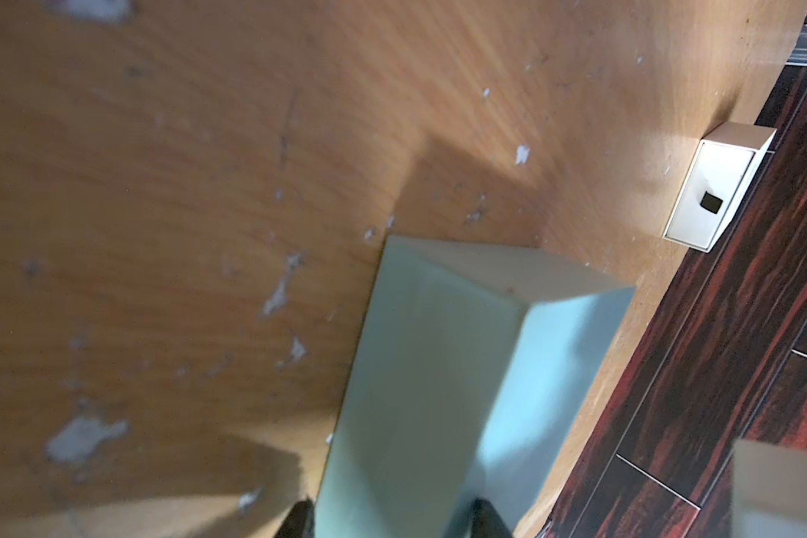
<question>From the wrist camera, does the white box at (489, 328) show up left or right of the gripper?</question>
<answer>right</answer>
